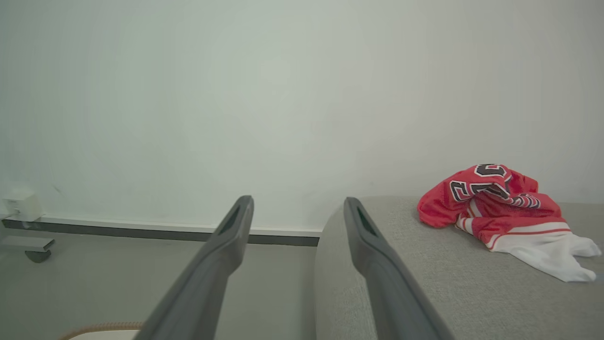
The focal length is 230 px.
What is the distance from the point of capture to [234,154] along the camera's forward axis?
67.8 centimetres

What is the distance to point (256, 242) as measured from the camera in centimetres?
82.6

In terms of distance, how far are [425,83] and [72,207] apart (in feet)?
3.84

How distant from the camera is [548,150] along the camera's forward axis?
649mm

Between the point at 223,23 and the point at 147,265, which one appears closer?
the point at 223,23

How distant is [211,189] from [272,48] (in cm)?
44.3

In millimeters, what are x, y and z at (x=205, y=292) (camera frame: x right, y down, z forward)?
(-28, 30, 66)

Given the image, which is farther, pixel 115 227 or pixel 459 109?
pixel 115 227

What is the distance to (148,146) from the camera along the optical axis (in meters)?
0.67

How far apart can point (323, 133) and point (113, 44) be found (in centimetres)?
57.6

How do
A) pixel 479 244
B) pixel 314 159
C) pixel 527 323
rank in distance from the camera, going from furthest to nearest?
pixel 314 159, pixel 479 244, pixel 527 323

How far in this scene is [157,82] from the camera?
59.1 centimetres

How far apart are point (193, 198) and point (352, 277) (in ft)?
1.98

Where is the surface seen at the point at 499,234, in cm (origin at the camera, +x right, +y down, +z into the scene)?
(26.2, 6.2, 29.7)

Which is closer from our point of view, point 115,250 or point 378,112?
point 378,112

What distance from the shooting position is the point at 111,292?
2.047 ft

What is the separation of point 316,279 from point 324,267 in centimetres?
11.1

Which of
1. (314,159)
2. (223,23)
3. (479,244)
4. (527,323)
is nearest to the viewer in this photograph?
(527,323)

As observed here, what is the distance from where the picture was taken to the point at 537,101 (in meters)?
0.59

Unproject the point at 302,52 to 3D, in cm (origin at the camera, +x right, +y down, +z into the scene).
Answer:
(0.2, -33.0, 55.8)

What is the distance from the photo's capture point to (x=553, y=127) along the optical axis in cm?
61.9

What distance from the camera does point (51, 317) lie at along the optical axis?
0.54 metres

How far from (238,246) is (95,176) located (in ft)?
2.93
